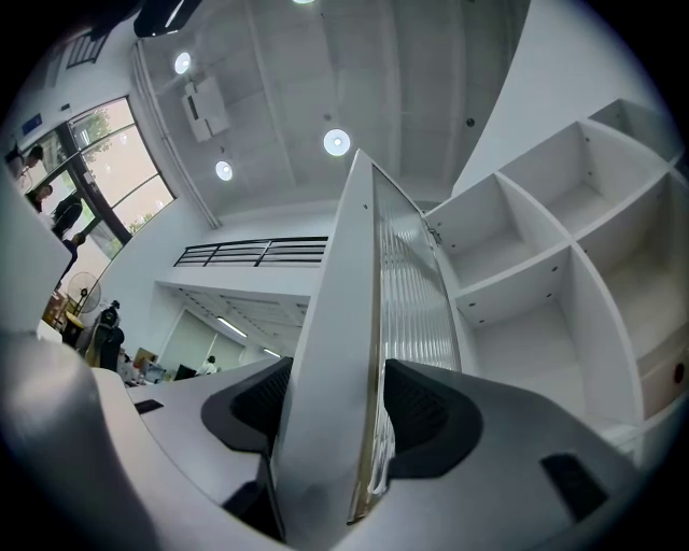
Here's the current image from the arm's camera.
- Tell me the distance from the viewpoint to the surface at (406,179).
A) 6.8 m
B) 3.6 m
- B
- Would you say the door located at (328,324) is behind the surface at (242,362), depth-wise, from the camera's view?
A) No
B) Yes
- A
- Is the surface at (219,277) further away from the camera than the surface at (293,196)?
A) Yes
B) No
- B
- Estimate the true distance between the door located at (328,324) and the surface at (293,196).
A) 2.2 m
B) 1.0 m
C) 9.7 m
D) 4.6 m
- D
- The surface at (219,277) from the surface at (406,179), distance?
A) 10.2 m
B) 4.7 m
- B
